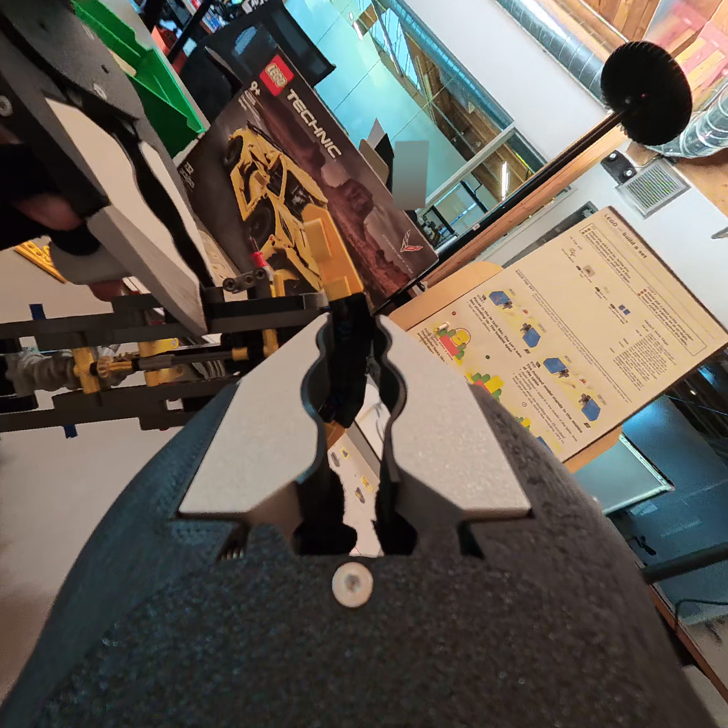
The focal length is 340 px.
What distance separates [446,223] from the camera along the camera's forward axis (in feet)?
13.79

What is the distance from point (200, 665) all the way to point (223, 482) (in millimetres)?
30

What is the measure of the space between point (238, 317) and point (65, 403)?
94 millimetres

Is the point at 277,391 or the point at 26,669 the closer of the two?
the point at 26,669

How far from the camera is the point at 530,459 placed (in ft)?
0.24

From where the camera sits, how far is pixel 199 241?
0.18 m

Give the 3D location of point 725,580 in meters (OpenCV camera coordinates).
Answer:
(3.306, 1.980, 3.200)

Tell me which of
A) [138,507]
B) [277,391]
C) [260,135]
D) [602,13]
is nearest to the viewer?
[138,507]

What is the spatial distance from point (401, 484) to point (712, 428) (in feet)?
16.64

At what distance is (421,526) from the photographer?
0.07 m

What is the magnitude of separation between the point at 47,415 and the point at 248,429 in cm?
15.4

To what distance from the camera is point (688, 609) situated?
3.27 metres

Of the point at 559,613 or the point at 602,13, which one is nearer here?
the point at 559,613

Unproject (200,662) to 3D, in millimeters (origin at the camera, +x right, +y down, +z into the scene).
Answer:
(-21, 38, 43)

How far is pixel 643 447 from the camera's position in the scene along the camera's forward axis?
3.67 m

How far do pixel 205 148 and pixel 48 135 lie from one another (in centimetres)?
49.9

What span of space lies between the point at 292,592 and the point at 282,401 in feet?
0.15

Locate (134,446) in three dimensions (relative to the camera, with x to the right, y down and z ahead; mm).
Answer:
(-176, 63, 255)

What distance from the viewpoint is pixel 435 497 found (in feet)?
0.22

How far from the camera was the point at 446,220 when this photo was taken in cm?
427.6

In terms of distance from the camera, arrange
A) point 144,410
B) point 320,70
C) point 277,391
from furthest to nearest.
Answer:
point 320,70 > point 144,410 > point 277,391

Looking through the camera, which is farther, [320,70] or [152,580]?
[320,70]

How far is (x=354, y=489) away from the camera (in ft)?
1.46
